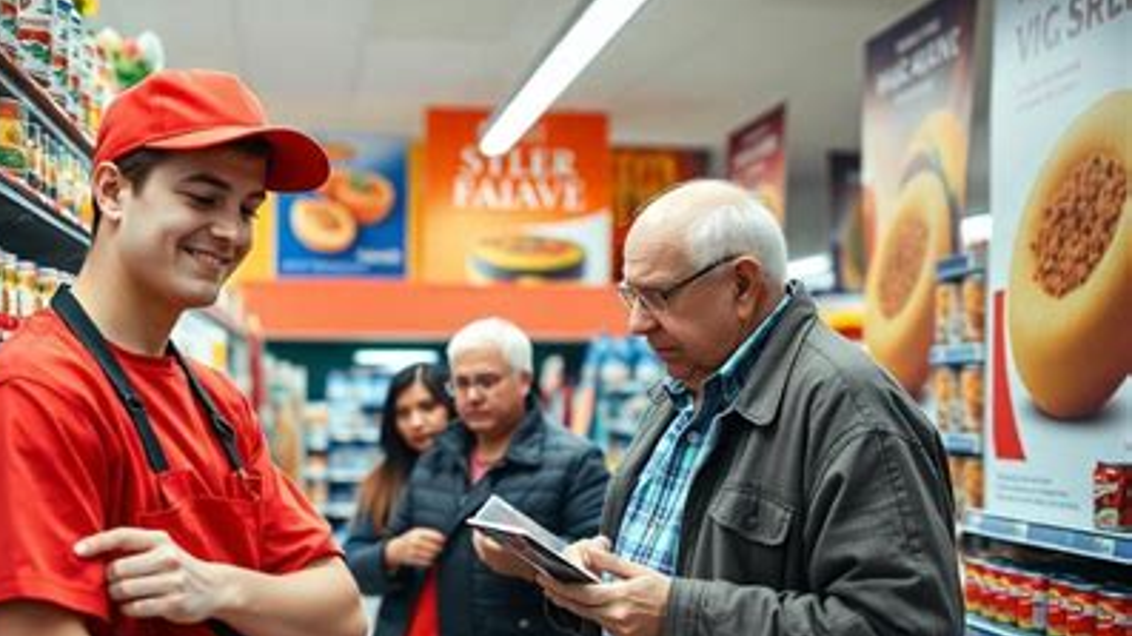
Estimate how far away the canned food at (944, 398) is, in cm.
527.0
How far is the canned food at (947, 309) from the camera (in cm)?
516.4
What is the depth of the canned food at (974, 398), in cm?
505.9
